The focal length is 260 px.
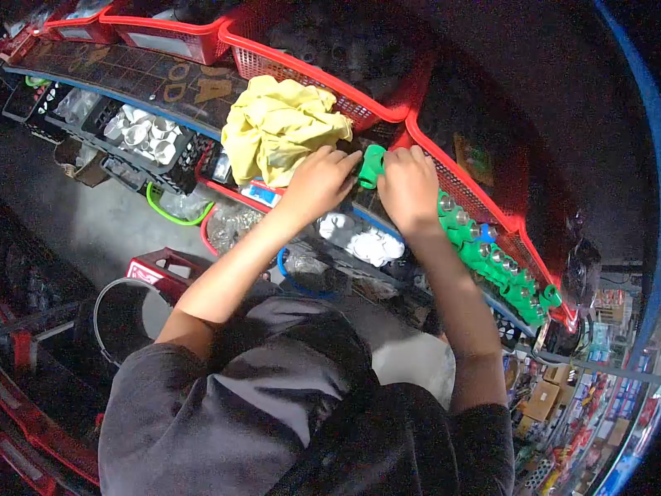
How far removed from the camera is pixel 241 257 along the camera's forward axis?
11.71 inches

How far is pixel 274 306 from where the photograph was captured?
1.267ft

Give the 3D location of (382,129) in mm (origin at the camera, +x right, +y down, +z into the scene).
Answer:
(94, -206, 404)

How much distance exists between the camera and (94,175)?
0.827 metres

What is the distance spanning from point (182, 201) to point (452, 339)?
42.53 inches

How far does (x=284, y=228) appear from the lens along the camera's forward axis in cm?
30.1

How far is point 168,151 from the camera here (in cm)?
52.4

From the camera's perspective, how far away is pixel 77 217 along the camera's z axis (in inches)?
32.96

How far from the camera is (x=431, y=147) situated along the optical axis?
0.300m

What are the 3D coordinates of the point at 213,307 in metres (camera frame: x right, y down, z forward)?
(-0.144, 0.074, 0.287)

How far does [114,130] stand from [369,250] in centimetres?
80.7

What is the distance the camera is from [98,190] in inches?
34.88

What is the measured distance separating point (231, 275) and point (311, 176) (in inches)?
6.10

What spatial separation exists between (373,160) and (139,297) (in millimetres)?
784

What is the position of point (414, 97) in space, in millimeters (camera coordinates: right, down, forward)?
(119, -206, 291)

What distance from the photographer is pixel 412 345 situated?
149.9 cm

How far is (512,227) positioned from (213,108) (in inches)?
20.45
